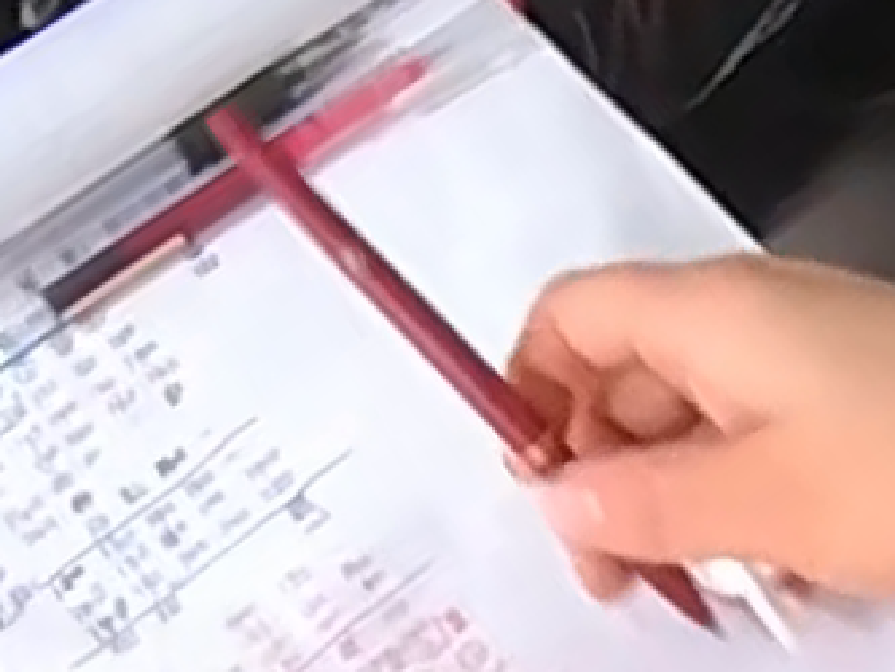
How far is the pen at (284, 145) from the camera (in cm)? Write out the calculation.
Opposite edges: (43, 293), (433, 60)
Actual size parallel to the image plane ≈ 10.6 cm
Size in the image = √((433 - 43)² + (293 - 60)²) = 454 px
Focal length ≈ 1880 px
Depth = focal length · actual size / size in the image = 1880 · 10.6 / 454 = 43.9 cm
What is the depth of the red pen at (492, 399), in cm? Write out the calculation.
Opposite edges: (212, 110), (713, 623)
Actual size parallel to the image plane ≈ 14.1 cm
Size in the image = √((713 - 212)² + (623 - 110)²) = 717 px
Depth = focal length · actual size / size in the image = 1880 · 14.1 / 717 = 37.0 cm
